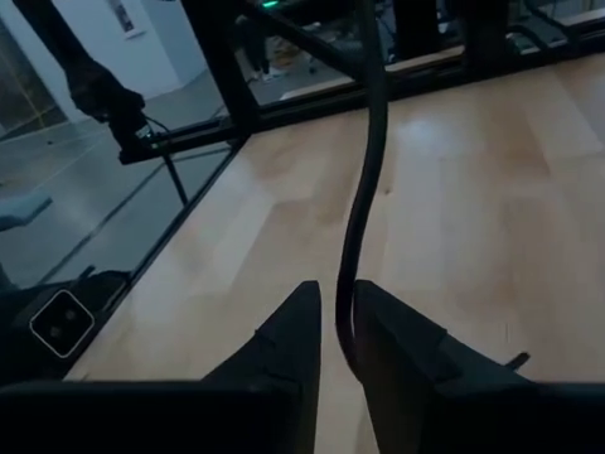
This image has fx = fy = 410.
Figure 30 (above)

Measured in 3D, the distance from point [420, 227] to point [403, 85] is 302 mm.
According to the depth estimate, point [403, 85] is 557 mm from the camera.
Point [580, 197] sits 297 mm from the camera.
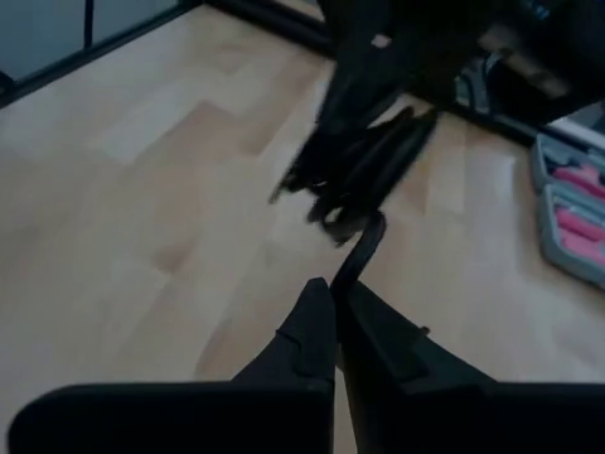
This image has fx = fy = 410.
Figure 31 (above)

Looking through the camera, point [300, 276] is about 311 mm away.
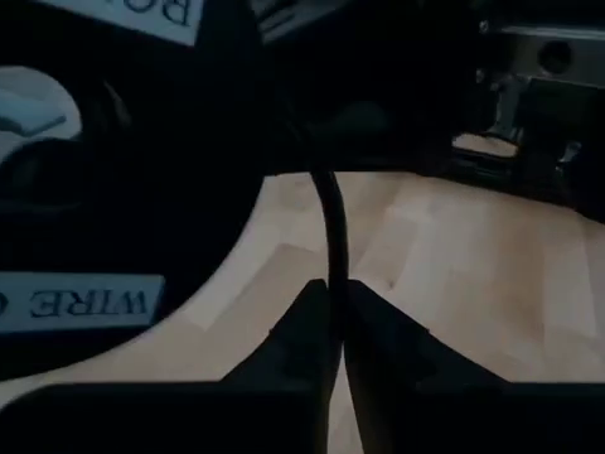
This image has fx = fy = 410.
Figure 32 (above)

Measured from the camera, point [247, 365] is 64 mm away.
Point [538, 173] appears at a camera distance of 519 mm.
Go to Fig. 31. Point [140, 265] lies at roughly 276 mm from the camera.
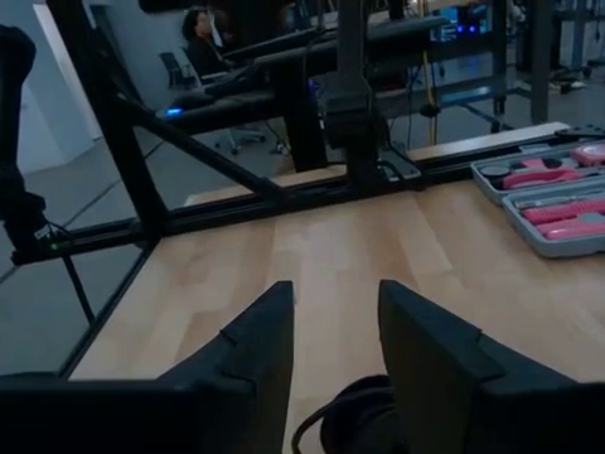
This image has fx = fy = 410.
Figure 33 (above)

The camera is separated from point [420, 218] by 559 mm.
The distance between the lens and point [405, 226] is 551 mm.
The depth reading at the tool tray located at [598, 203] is 465 mm.
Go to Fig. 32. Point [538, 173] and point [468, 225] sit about 133 mm from each other.
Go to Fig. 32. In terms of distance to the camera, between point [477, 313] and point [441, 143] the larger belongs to point [477, 313].
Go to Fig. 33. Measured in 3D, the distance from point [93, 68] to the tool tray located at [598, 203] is 666 mm.
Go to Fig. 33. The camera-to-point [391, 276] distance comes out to 457 mm.
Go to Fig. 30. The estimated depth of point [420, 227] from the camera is 328 mm.
